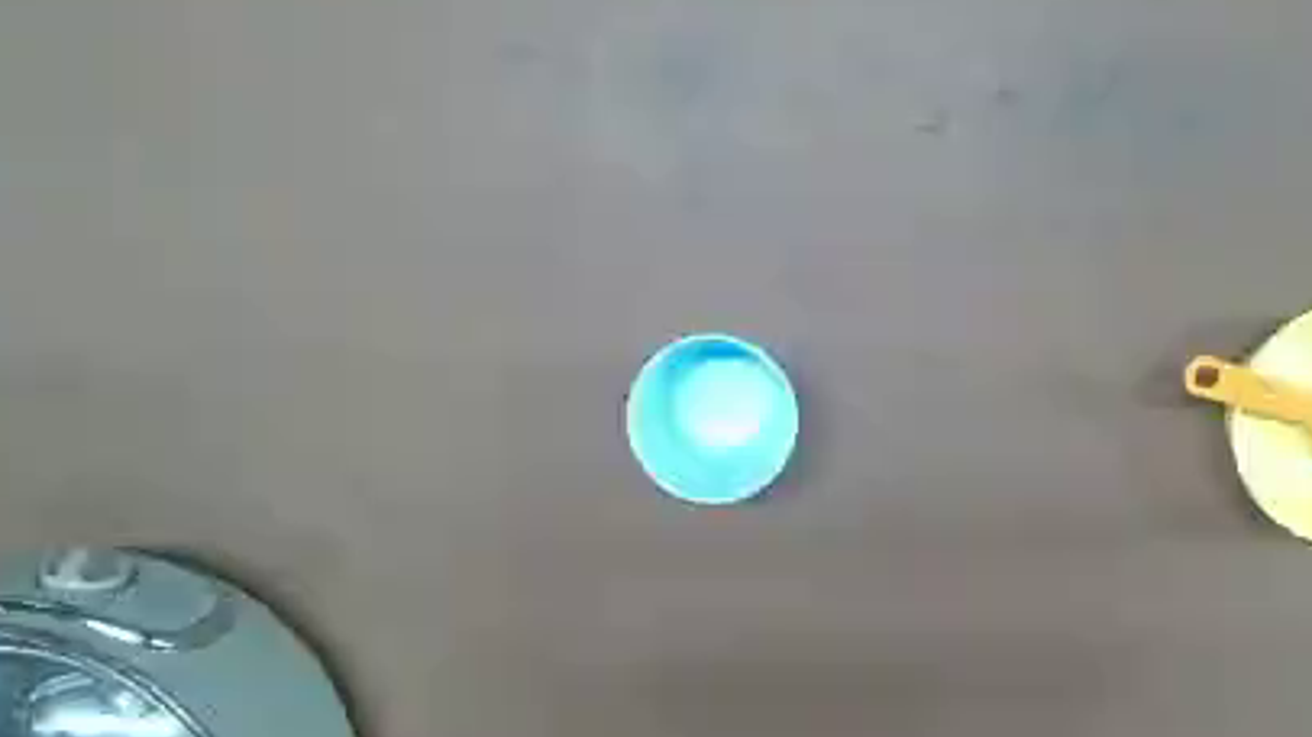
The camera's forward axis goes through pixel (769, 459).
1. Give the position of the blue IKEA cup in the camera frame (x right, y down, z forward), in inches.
-1.1, -0.9, 25.1
